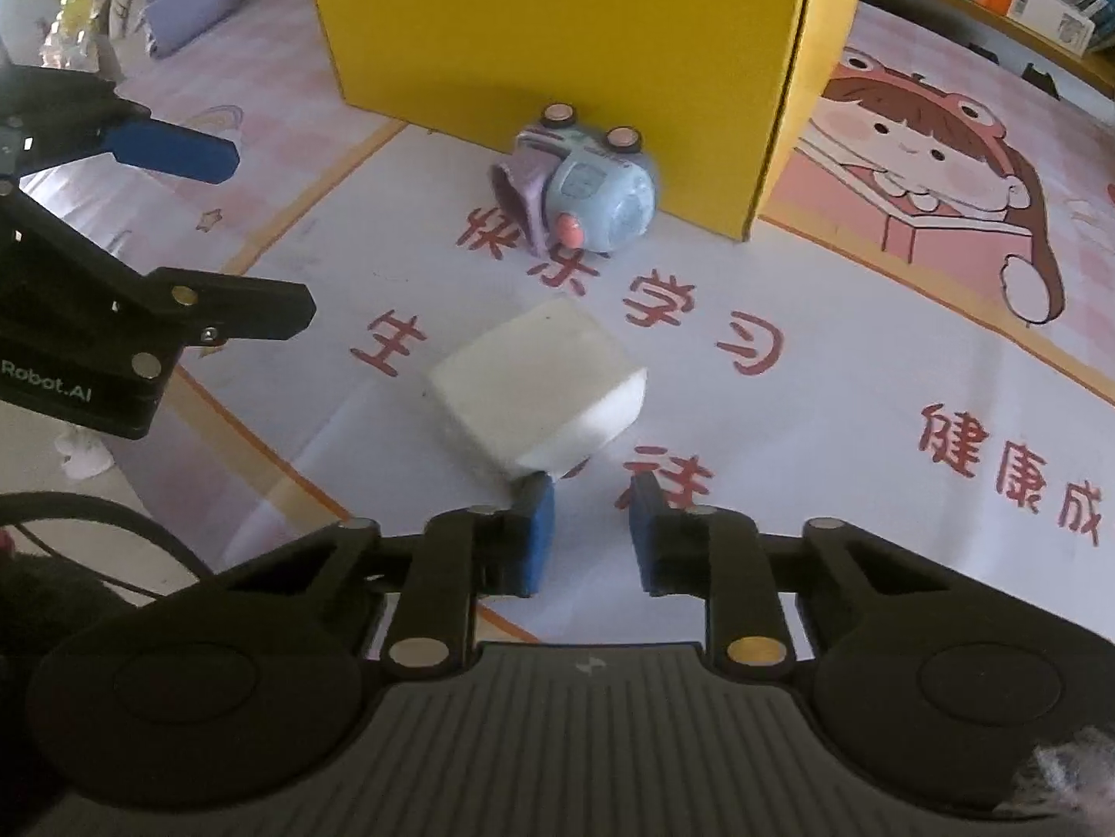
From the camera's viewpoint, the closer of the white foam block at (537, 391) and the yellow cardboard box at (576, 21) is the white foam block.
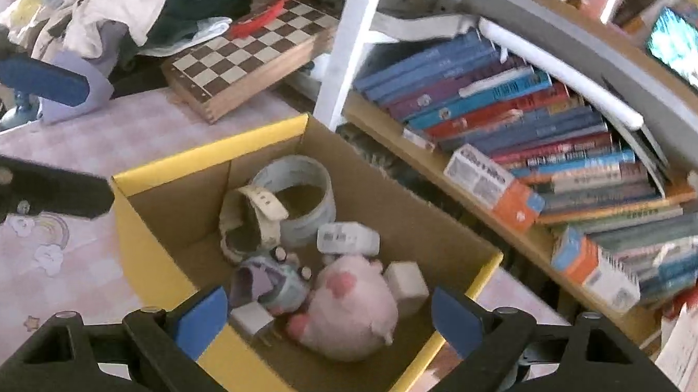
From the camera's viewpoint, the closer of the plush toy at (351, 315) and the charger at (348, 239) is the plush toy.
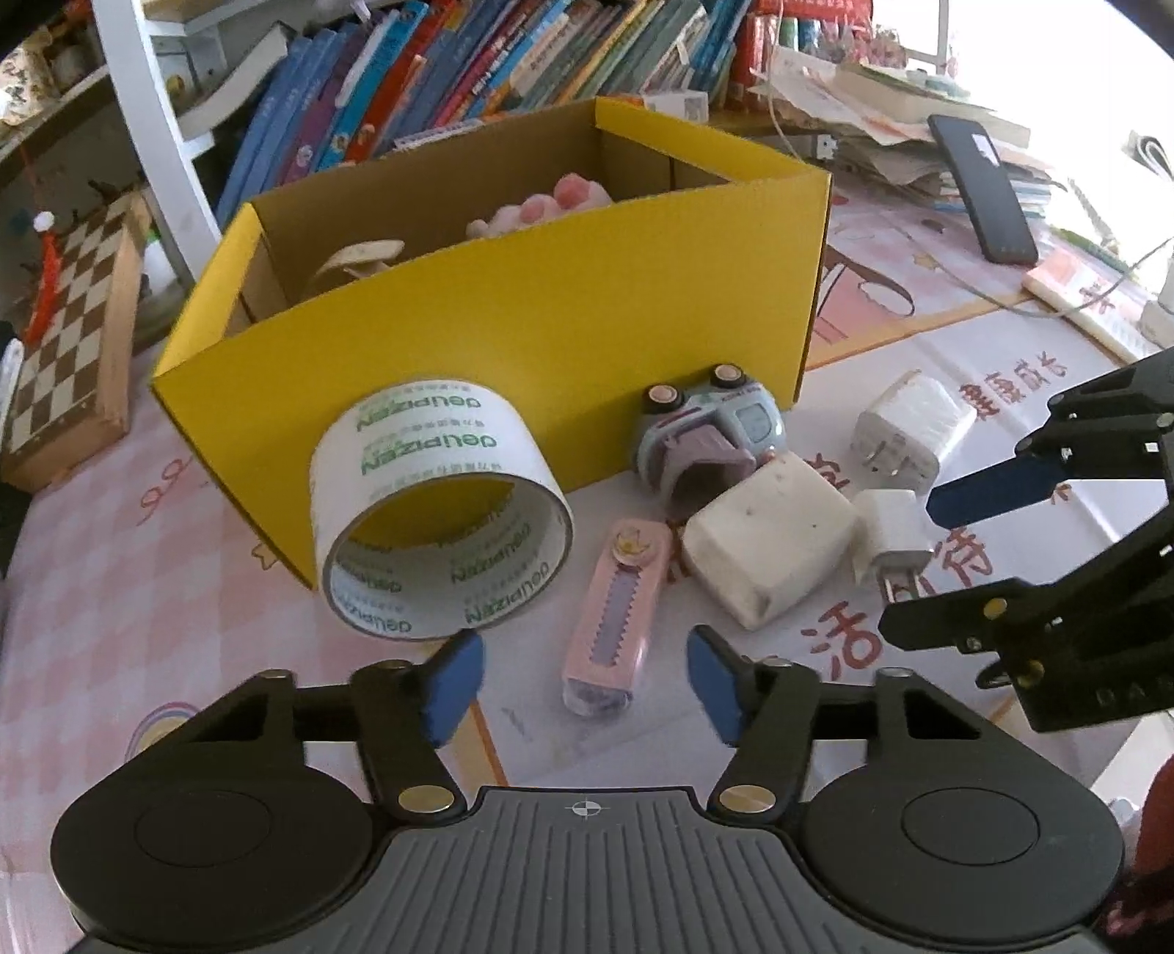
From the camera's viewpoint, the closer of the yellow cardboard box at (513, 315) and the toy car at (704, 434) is the yellow cardboard box.
